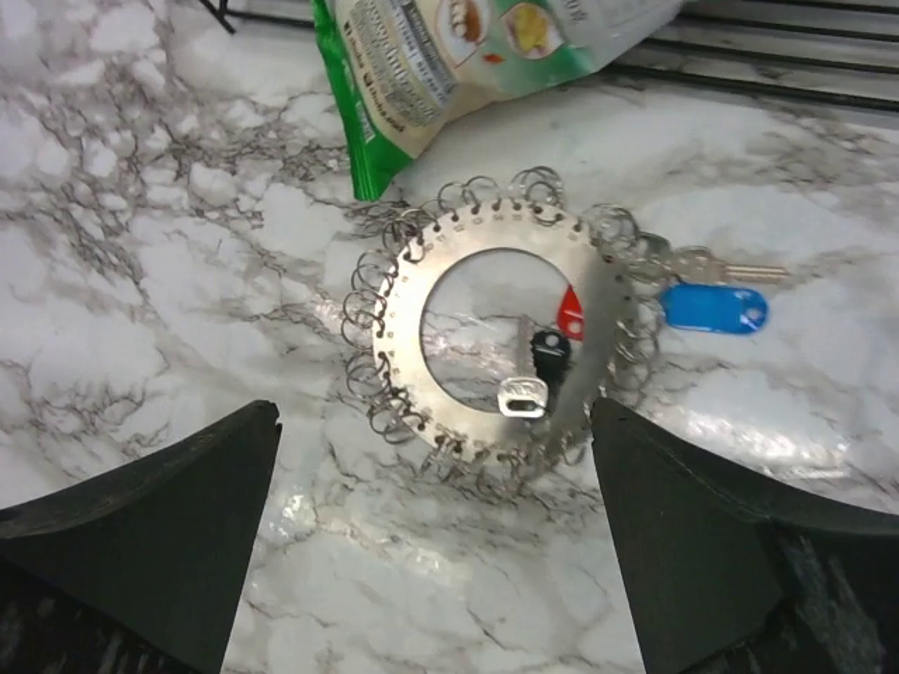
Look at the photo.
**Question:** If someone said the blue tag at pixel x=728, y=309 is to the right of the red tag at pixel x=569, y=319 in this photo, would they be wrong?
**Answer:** No

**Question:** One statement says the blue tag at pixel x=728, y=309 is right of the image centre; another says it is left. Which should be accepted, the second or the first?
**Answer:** The first

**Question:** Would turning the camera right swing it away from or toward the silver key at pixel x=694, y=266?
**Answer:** Toward

